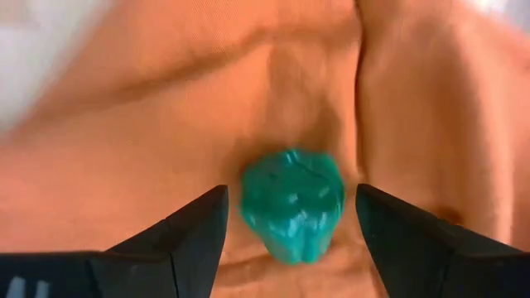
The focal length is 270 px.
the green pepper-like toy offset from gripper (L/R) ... left by 2mm
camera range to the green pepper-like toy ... 108mm
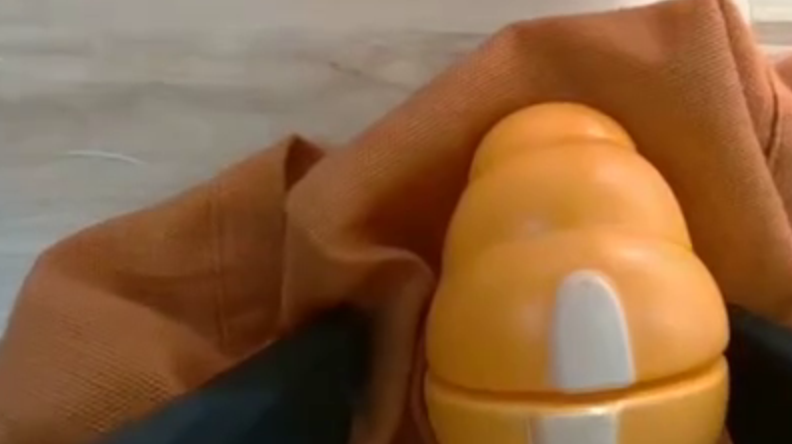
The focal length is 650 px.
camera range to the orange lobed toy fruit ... 76mm
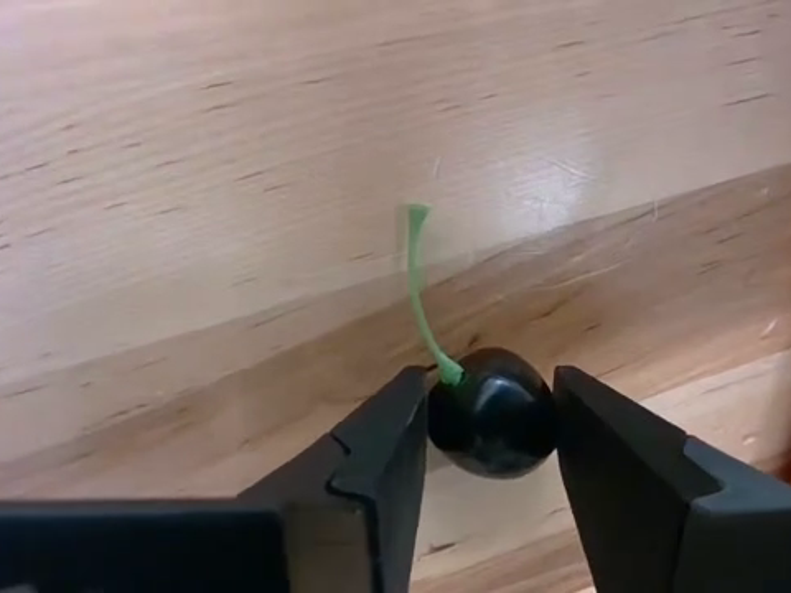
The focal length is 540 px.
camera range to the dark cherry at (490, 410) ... 99mm
